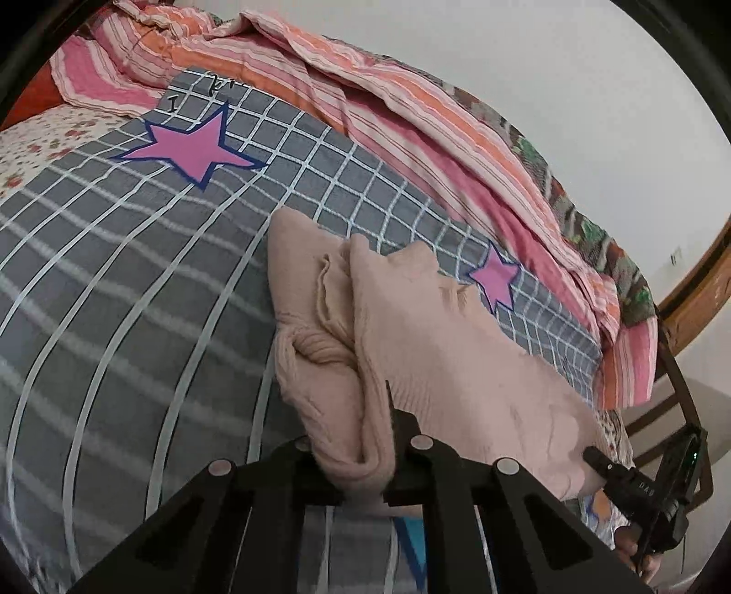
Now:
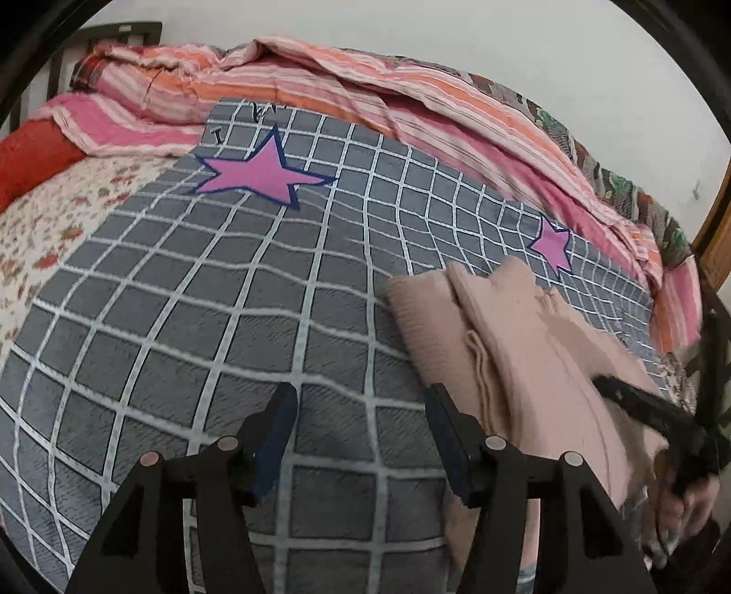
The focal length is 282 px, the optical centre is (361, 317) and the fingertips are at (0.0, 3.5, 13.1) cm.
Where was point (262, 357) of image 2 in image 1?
[93, 332]
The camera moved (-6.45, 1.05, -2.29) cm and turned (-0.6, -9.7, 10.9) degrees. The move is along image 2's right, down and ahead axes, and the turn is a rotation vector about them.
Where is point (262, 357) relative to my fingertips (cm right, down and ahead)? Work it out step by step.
In image 1: (93, 332)
Lens distortion: too large to triangulate
Depth by eye ≈ 13.8 cm
Right of the camera ≈ -5.1 cm
Down from the camera ≈ 2.0 cm
Offset = (right, down, depth) - fingertips = (-5.1, 2.0, 13.8) - (0.0, 3.5, 13.1) = (-5.1, -1.5, 0.7) cm
Between the fingers? no
